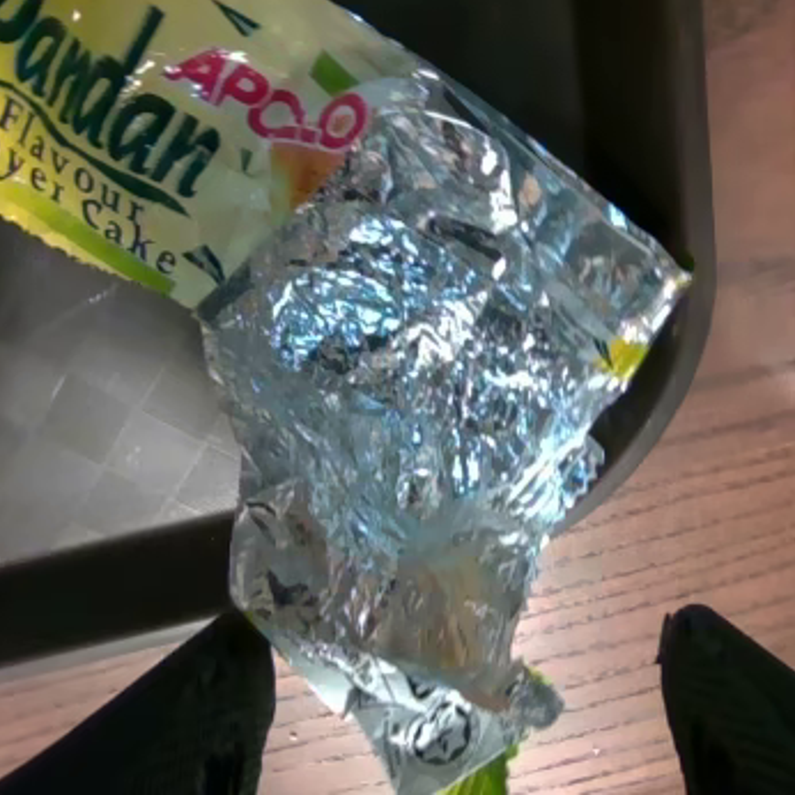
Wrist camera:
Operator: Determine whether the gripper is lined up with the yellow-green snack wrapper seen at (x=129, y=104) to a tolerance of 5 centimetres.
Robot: no
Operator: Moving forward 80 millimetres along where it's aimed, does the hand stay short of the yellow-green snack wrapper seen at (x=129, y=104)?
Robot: no
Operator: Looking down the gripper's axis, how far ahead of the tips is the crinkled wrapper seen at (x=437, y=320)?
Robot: 1.7 centimetres
